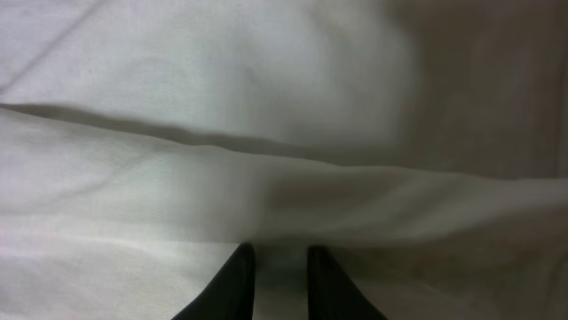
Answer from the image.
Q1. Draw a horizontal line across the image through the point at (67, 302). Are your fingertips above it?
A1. yes

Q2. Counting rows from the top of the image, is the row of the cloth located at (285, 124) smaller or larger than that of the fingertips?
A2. smaller

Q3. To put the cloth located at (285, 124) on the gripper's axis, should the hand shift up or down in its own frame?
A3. up

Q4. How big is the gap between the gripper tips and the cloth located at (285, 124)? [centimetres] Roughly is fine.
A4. around 5cm

